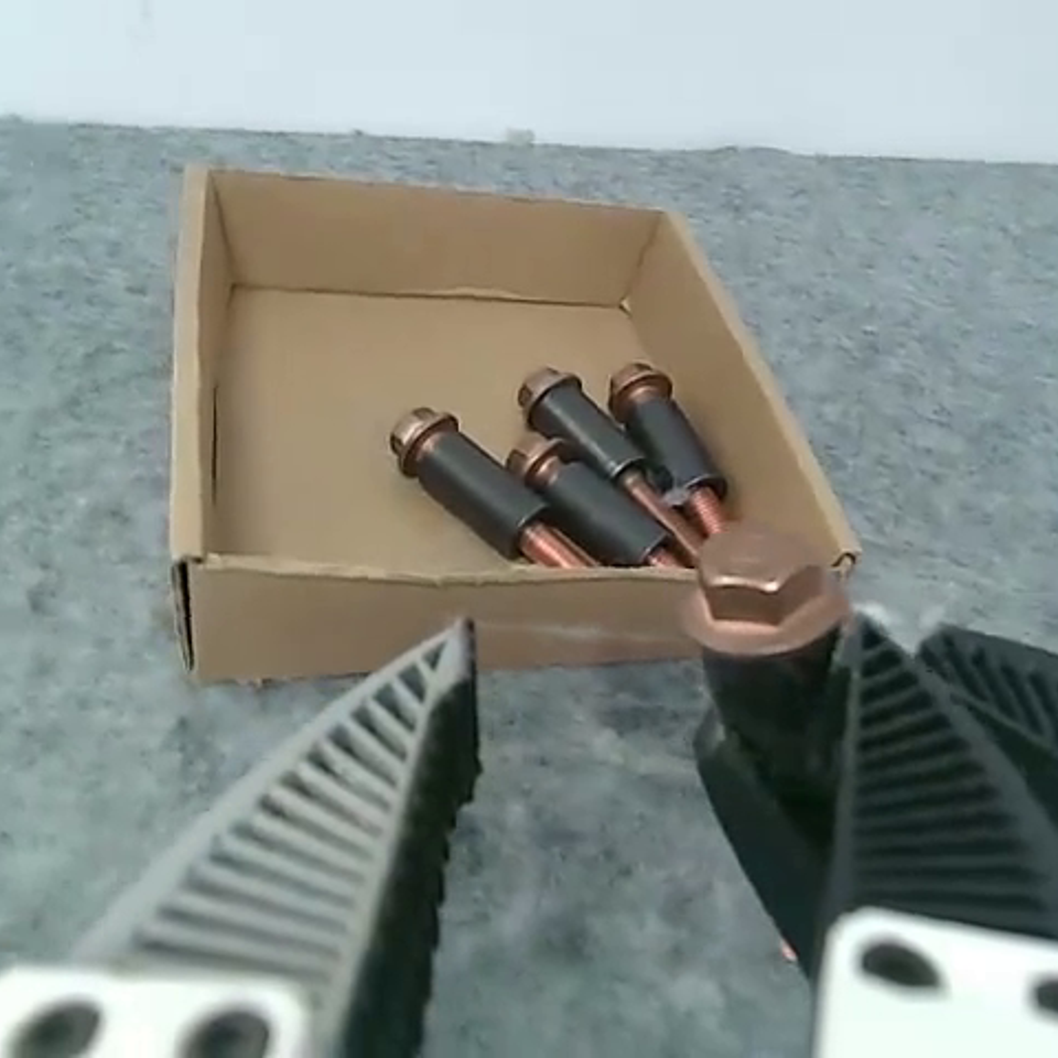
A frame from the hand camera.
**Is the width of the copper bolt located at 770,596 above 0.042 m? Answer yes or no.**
no

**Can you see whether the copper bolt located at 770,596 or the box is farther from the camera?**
box

